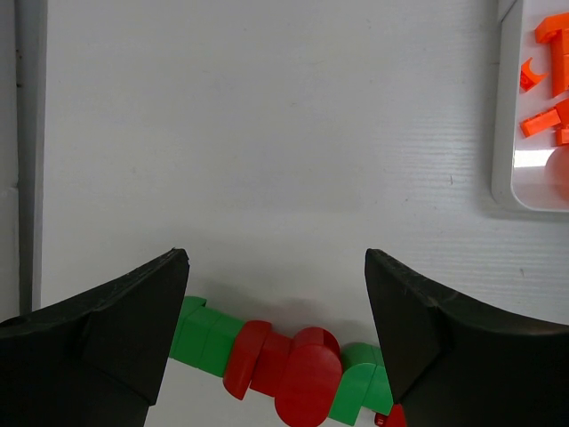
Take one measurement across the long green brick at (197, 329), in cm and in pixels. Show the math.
Physical span ~ 4.1 cm
Opposite edges: (183, 362), (207, 308)
Apparent span = sqrt((207 - 183)**2 + (362 - 308)**2) = 59 px
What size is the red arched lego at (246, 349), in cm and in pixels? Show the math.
Physical span ~ 5.9 cm
Opposite edges: (230, 392), (258, 320)
Apparent span = sqrt((258 - 230)**2 + (392 - 320)**2) = 77 px
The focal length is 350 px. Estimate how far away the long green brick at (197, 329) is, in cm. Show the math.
Depth = focal length * physical span / apparent span = 350 * 4.1 / 59 = 24.3 cm
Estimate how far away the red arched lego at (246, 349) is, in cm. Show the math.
Depth = focal length * physical span / apparent span = 350 * 5.9 / 77 = 26.8 cm
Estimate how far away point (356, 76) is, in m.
0.27
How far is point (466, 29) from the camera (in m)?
0.25
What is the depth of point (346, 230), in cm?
26.8
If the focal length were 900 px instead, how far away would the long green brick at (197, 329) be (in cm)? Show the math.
Depth = focal length * physical span / apparent span = 900 * 4.1 / 59 = 62.5 cm
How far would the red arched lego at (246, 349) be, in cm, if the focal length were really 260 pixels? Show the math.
Depth = focal length * physical span / apparent span = 260 * 5.9 / 77 = 19.9 cm
